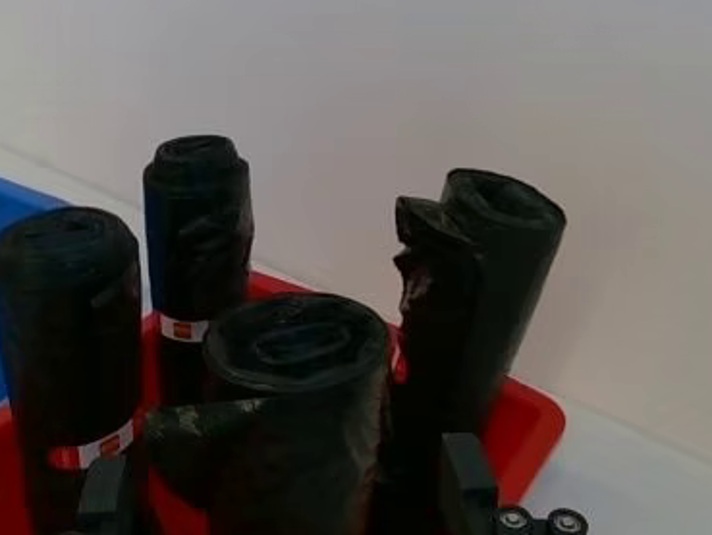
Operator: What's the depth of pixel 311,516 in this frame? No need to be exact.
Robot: Around 19 centimetres.
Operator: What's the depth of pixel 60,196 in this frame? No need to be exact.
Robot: Around 58 centimetres.
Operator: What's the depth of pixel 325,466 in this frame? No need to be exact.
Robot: Around 18 centimetres.
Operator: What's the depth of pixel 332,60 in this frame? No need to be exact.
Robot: Around 43 centimetres.
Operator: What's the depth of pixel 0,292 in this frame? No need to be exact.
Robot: Around 20 centimetres.
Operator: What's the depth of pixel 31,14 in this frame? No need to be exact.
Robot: Around 55 centimetres.
